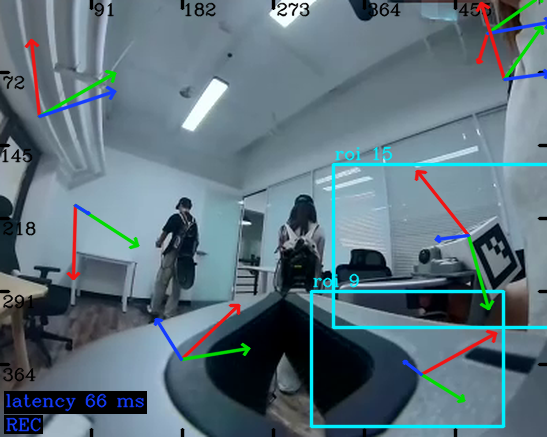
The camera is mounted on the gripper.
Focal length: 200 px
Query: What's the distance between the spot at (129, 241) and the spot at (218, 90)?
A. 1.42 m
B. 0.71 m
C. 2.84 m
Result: C
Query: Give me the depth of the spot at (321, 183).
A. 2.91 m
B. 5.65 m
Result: A
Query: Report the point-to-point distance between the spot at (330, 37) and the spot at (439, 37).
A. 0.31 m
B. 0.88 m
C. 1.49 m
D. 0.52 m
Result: C
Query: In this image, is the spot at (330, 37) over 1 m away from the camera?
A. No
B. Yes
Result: B
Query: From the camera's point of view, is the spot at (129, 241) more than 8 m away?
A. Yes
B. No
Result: B
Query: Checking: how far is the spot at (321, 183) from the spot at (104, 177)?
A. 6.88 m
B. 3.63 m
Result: B
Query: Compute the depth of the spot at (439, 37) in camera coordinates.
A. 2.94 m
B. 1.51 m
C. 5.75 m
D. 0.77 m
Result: B
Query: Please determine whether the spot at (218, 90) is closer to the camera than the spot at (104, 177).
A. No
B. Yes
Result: B
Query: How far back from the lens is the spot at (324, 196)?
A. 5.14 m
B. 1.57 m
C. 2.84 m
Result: C
